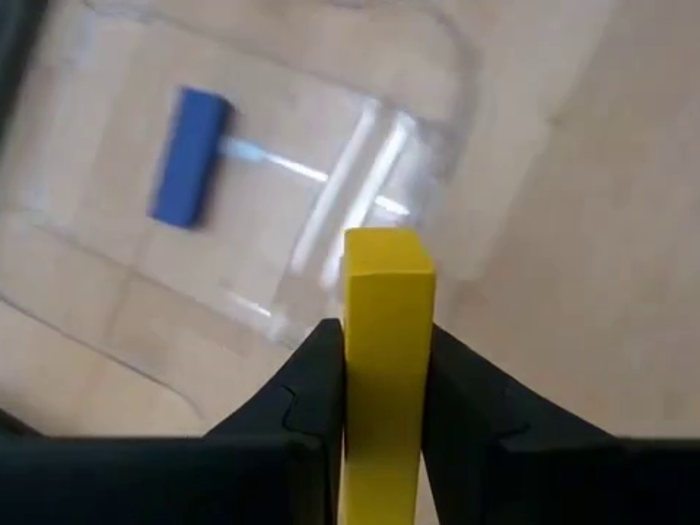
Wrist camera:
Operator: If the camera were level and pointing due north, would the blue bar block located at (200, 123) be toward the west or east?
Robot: west
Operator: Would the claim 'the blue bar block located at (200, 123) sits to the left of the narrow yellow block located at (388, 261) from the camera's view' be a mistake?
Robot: no
